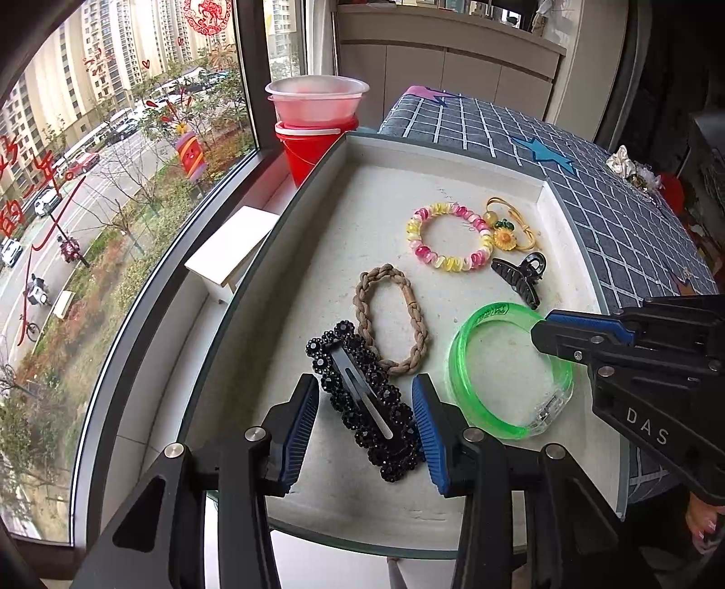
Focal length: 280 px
For the blue star at x=542, y=154 and the black beaded hair clip at x=371, y=406 to be equally far from the camera by moving only the blue star at x=542, y=154, should the blue star at x=542, y=154 go away from the camera or toward the camera?
=> Toward the camera.
If the image is turned a quarter turn clockwise, does the black beaded hair clip at x=371, y=406 end up lower or higher than the blue star at x=542, y=154?
=> Higher.
If you ran np.flipud on the photo, which side would the blue star at x=542, y=154 appear on, left or right?
=> Right.
If the camera fired its flash, would the blue star at x=542, y=154 catch less of that light than the black beaded hair clip at x=371, y=406?
=> Yes.
